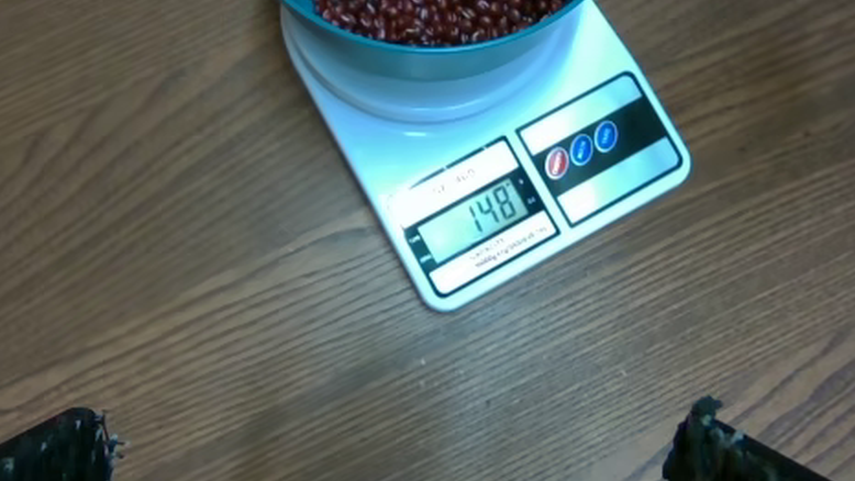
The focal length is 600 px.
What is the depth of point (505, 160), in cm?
29.4
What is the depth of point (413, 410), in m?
0.290
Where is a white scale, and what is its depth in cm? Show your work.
Position in the image: (509, 156)
Edge pixels: (352, 168), (610, 27)
Size in pixels = √((610 − 352)² + (168 − 27)²) = 294 px
Actual size ≈ 15.1 cm
Depth = focal length × actual size ÷ size in pixels = 600 × 15.1 ÷ 294 = 30.8 cm
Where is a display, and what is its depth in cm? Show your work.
Position in the image: (492, 210)
Edge pixels: (428, 245), (518, 195)
Size in pixels = √((518 − 428)² + (245 − 195)²) = 103 px
Actual size ≈ 5.1 cm
Depth = focal length × actual size ÷ size in pixels = 600 × 5.1 ÷ 103 = 29.7 cm
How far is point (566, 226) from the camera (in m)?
0.292
